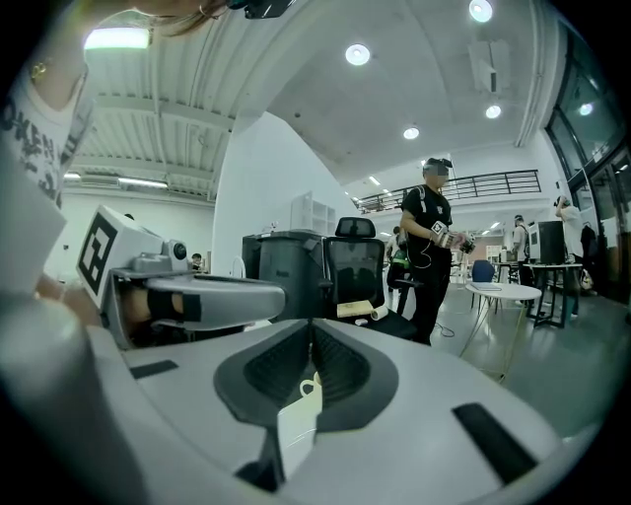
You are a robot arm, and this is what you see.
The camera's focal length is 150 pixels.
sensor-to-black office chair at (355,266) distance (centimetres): 117
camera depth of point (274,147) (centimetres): 238
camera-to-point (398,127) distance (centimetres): 382
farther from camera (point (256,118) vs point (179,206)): point (179,206)
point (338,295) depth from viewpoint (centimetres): 111
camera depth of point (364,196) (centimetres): 667
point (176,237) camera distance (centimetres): 301
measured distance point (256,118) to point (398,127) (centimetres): 514
